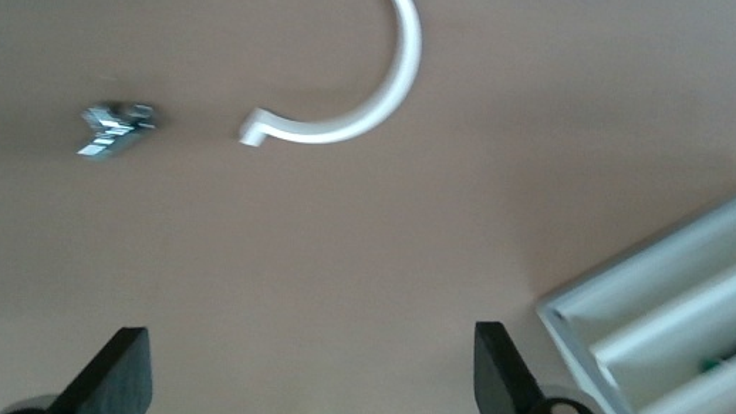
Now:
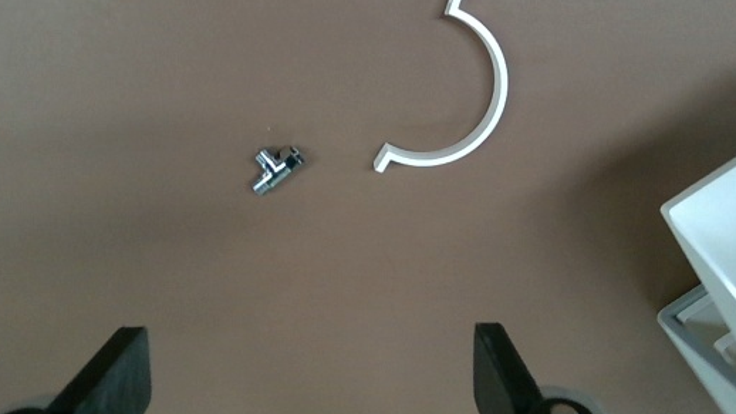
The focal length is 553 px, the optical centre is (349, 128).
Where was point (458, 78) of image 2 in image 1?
[357, 38]
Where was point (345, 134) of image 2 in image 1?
[210, 94]
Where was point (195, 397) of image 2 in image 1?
[10, 387]
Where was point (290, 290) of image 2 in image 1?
[133, 272]
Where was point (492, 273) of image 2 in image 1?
[373, 262]
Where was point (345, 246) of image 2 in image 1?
[204, 226]
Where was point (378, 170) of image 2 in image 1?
[248, 143]
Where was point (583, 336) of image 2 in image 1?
[462, 326]
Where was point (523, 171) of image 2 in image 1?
[421, 153]
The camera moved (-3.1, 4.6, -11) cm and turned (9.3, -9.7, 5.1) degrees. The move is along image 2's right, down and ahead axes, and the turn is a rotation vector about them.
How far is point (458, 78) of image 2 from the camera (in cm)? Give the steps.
Match in image 1: (357, 38)
Lens distortion: small
Corrected for the turn = (357, 38) rotated by (-9.3, 9.7, -5.1) degrees = (447, 123)
Disparity in y = 123 - 78 = 45 px
Pixels from centre = 123 - 128 = -5 px
Depth = (focal length × move down - pixels from centre × move ahead) / disparity = (553 × 4.6 - (-5) × (-11)) / 45 = (2543.8 - 55) / 45 = 2488.8 / 45 = 55.3 cm
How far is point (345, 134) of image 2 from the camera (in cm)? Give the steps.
Match in image 1: (210, 94)
Lens distortion: small
Corrected for the turn = (210, 94) rotated by (-9.3, 9.7, -5.1) degrees = (308, 192)
Disparity in y = 192 - 134 = 58 px
Pixels from centre = 192 - 128 = 64 px
Depth = (focal length × move down - pixels from centre × move ahead) / disparity = (553 × 4.6 - 64 × (-11)) / 58 = (2543.8 - (-704)) / 58 = 3247.8 / 58 = 56.0 cm
